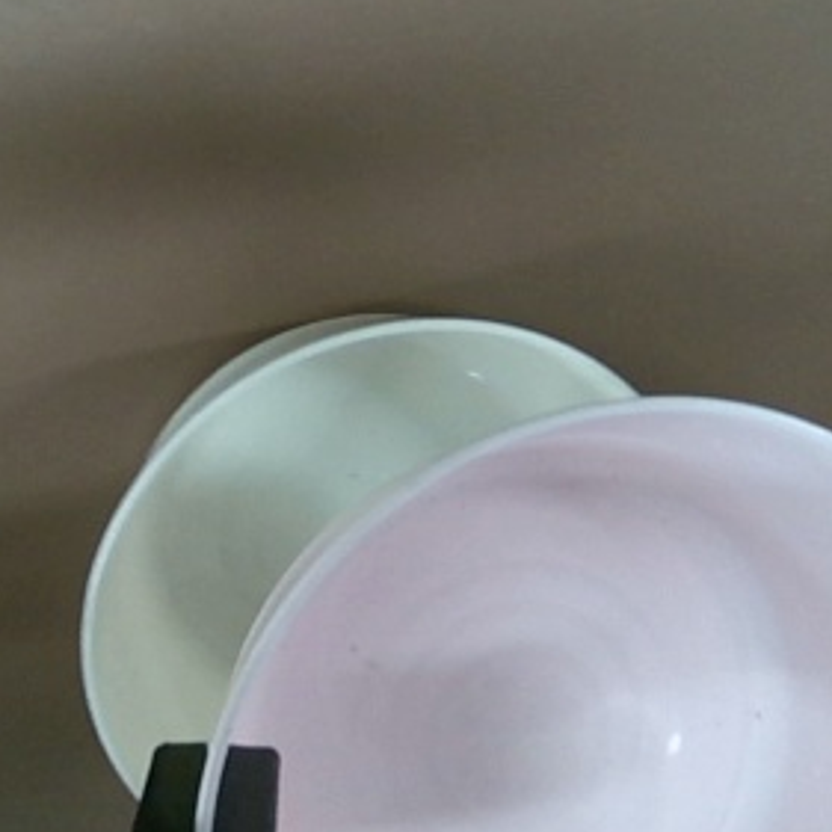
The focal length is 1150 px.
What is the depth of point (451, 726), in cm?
19.5
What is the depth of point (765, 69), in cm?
24.3
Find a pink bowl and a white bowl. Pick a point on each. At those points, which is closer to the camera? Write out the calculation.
Pink bowl: at (676, 738), depth ≈ 19.4 cm
White bowl: at (270, 516), depth ≈ 24.1 cm
Depths: 19.4 < 24.1
Closer: pink bowl
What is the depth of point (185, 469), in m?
0.231
